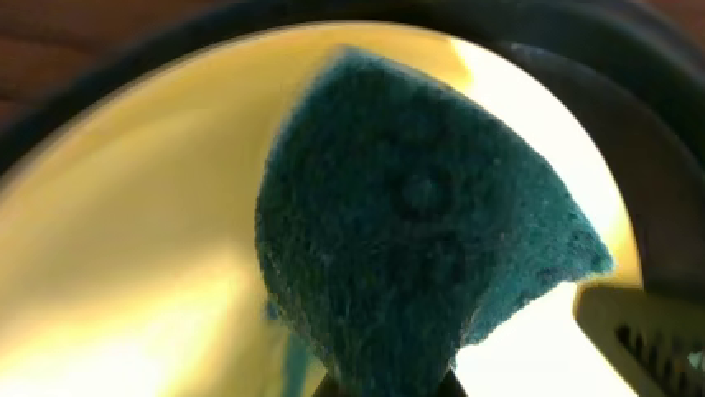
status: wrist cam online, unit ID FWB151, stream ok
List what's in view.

teal cloth, yellow dish, dark gripper parts, brown surface

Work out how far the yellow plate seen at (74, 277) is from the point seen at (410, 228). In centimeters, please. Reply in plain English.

Looks like 6.9 cm.

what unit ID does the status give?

FWB151

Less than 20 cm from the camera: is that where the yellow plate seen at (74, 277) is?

yes

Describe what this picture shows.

A close, blurry view of a dark teal piece of fabric held over a shiny yellow round dish, with dark parts around the edges.

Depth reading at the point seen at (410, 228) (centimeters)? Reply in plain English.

Estimated at 7.4 cm.

